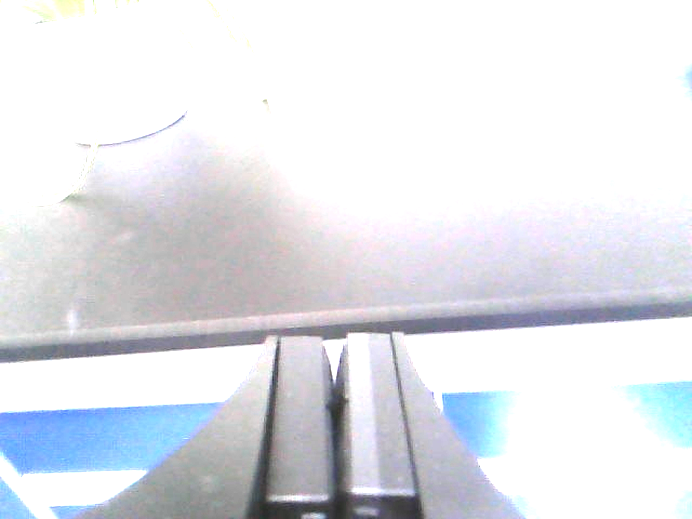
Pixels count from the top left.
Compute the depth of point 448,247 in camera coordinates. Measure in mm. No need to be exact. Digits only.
353
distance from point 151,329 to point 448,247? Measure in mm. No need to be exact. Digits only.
198
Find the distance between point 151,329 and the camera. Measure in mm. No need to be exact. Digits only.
332
